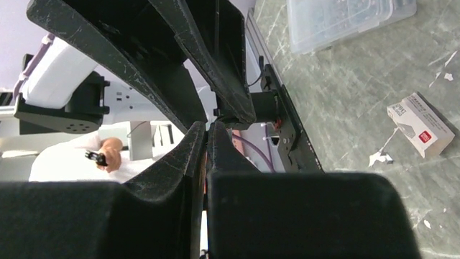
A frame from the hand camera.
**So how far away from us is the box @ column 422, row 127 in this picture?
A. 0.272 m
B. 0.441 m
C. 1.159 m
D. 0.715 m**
A

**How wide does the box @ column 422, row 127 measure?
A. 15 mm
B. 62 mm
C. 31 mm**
C

